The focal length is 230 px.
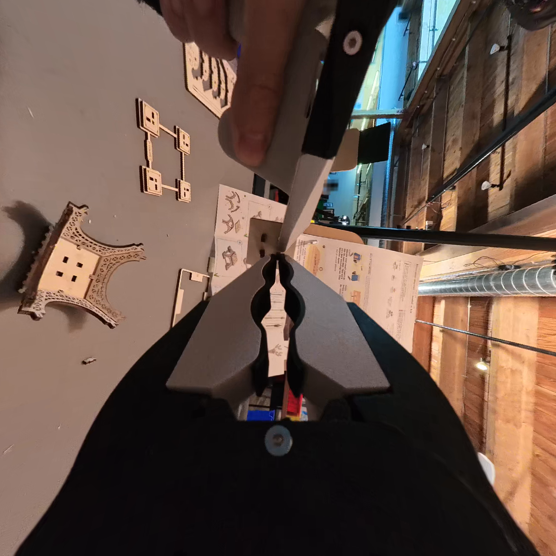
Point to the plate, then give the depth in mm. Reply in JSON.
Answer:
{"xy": [261, 237], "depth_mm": 152}

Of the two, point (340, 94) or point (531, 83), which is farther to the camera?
point (531, 83)

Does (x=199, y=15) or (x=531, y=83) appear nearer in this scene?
(x=199, y=15)

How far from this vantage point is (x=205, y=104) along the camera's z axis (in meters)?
0.330

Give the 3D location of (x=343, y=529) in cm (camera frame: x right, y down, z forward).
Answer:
(1.1, 4.2, 3.9)

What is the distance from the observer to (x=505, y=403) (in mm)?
2726

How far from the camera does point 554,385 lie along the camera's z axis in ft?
8.125

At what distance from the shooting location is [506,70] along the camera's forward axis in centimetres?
363.6

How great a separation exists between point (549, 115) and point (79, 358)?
4.831 m

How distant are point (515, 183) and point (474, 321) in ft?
6.958

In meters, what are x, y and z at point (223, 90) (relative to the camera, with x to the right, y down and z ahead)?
(-0.088, -0.306, 0.381)

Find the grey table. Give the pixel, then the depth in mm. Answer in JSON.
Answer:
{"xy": [60, 90], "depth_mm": 158}

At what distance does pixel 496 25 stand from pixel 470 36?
19.38 inches

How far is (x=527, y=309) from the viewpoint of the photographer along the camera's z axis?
276.7 cm

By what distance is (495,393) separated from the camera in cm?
276.6

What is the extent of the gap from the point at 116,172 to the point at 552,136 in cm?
457.8

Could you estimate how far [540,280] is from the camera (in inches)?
74.04

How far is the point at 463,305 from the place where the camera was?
4.005 meters

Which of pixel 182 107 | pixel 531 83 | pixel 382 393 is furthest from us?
pixel 531 83
